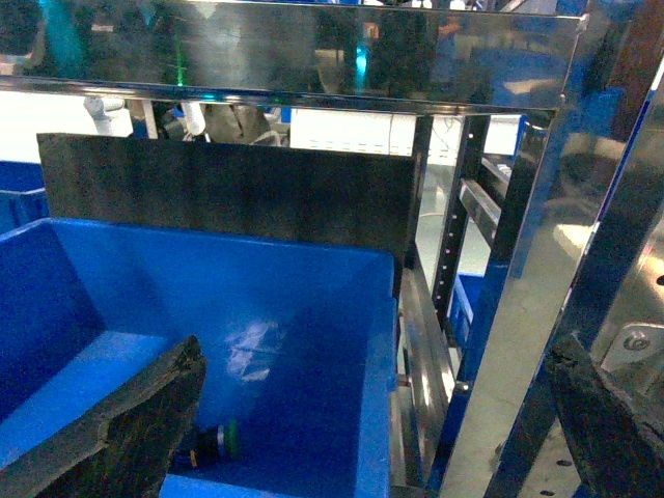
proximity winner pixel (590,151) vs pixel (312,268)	pixel (590,151)
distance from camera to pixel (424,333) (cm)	68.6
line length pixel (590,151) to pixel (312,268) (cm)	35.8
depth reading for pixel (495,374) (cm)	26.1
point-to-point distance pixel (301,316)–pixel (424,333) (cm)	24.5
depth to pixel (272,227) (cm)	51.9
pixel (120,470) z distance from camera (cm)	7.0
